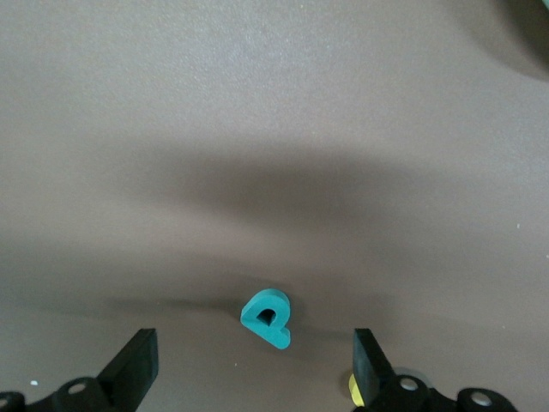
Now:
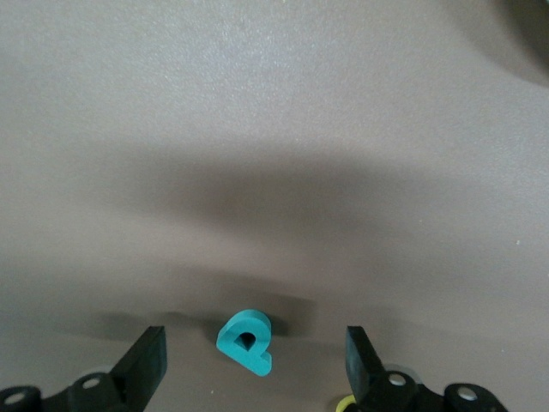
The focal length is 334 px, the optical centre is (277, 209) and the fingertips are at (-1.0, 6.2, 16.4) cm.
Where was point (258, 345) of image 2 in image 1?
[278, 321]
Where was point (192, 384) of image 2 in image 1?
[217, 356]
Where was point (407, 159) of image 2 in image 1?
[415, 149]
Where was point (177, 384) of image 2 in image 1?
[204, 357]
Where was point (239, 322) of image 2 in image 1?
[261, 300]
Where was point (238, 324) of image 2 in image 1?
[260, 302]
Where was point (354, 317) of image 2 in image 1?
[363, 301]
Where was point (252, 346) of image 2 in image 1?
[272, 322]
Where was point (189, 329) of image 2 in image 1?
[214, 305]
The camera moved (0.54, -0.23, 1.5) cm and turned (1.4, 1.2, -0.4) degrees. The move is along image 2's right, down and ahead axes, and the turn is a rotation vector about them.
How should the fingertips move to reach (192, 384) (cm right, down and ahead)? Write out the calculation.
Same point in image 1: (217, 356)
Lens distortion: small
Corrected for the turn = (217, 356) rotated by (-1.4, -1.2, 0.4) degrees = (208, 366)
Disparity in y = 366 - 384 = -18 px
Pixels from centre = 366 - 209 = 157 px
Depth = (focal length * move down - pixels from centre * move ahead) / disparity = (334 * (-0.23) - 157 * 1.5) / (-18) = (-76.82 - 235.5) / (-18) = -312.32 / (-18) = 17.4 cm
Right of the camera = (x - centre x) * depth / focal length = (192 - 277) * 17.4 / 334 = -4.4 cm
Down from the camera = (y - centre y) * depth / focal length = (384 - 209) * 17.4 / 334 = 9.1 cm
From the fingertips = (right, down, depth) - fingertips = (-4.4, 9.1, 17.4) - (-1.0, 6.2, 16.4) = (-3.4, 2.9, 1.0) cm
Would closing now pinch that exact spot? no
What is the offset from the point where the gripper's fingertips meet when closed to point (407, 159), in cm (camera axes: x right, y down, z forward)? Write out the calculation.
Same point in image 1: (415, 149)
Lens distortion: small
Corrected for the turn = (415, 149) rotated by (-1.4, -1.2, 0.4) degrees = (407, 159)
Disparity in x = 407 - 407 = 0 px, too small to triangulate
Depth ≈ 14.6 cm
Right of the camera = (x - centre x) * depth / focal length = (407 - 277) * 14.6 / 334 = 5.7 cm
Down from the camera = (y - centre y) * depth / focal length = (159 - 209) * 14.6 / 334 = -2.2 cm
From the fingertips = (right, down, depth) - fingertips = (5.7, -2.2, 14.6) - (-1.0, 6.2, 16.4) = (6.7, -8.4, -1.8) cm
Would closing now pinch that exact spot? no
